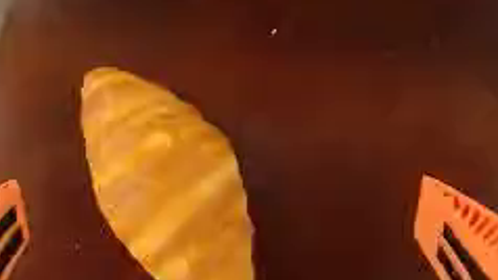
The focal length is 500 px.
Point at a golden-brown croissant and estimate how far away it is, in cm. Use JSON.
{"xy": [166, 176], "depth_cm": 22.3}
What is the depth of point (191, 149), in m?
0.229
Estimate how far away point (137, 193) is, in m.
0.222
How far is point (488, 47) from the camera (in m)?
0.276
